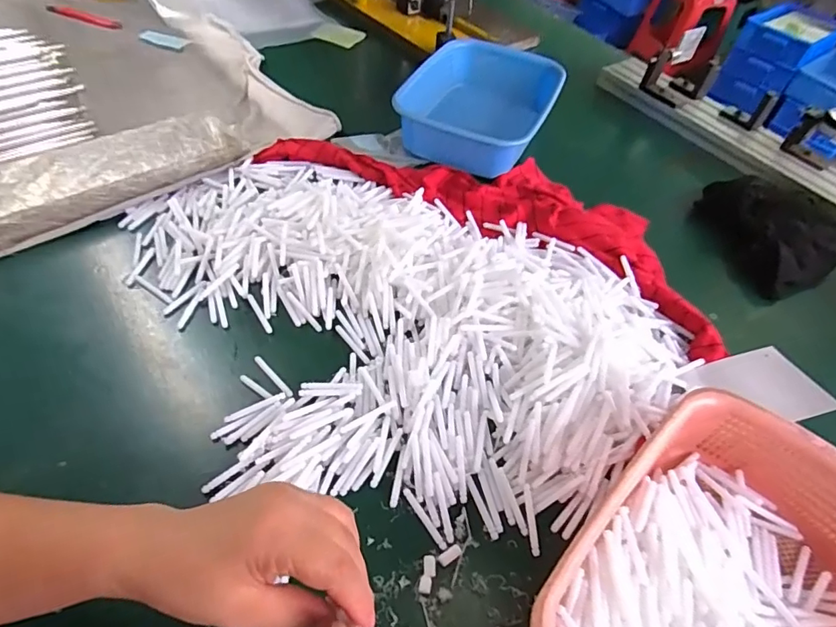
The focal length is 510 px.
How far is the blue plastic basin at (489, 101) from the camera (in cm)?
78.7
